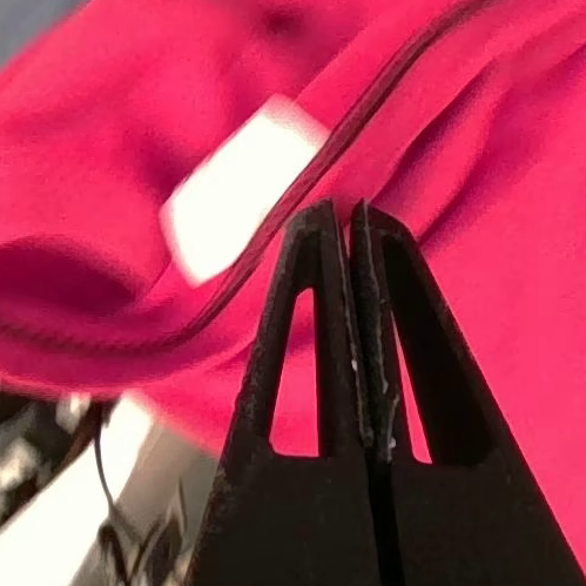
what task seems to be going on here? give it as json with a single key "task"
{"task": "handling a piece of pink fabric with a gripper"}

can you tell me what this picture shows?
a black two-fingered gripper with its tips together over bright pink fabric that has a darker seam and a white tag-like patch, with some blurry clutter and a cable at the lower left.

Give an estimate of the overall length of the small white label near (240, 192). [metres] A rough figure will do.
0.04 m.

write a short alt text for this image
black gripper over bright pink cloth

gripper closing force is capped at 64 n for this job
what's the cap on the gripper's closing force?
64 n

